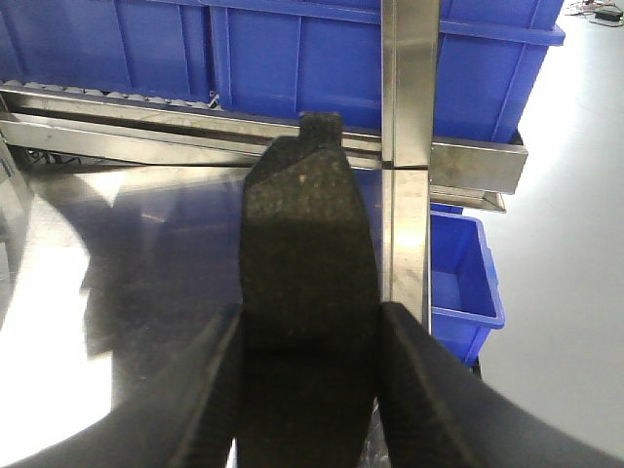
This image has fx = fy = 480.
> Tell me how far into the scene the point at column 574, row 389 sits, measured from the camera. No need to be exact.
4 ft.
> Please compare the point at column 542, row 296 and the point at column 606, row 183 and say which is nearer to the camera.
The point at column 542, row 296.
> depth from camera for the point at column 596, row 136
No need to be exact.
8 ft.
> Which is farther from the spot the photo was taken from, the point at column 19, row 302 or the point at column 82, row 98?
The point at column 82, row 98.
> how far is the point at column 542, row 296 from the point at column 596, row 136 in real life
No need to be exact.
4 ft.
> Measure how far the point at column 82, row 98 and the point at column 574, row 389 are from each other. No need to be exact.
5 ft.
